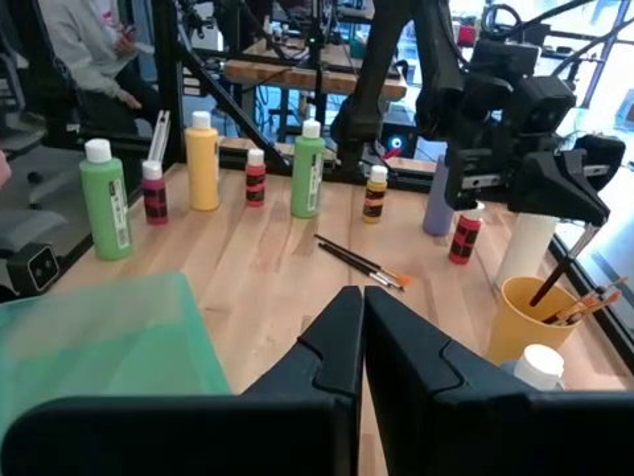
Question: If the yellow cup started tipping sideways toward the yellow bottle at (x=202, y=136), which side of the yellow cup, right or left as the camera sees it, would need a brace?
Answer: left

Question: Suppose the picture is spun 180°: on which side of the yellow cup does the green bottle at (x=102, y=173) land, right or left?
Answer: right

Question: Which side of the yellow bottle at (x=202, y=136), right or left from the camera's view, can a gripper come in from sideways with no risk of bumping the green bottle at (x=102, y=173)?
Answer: right

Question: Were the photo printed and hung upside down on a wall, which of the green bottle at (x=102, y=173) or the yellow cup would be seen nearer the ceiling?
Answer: the yellow cup

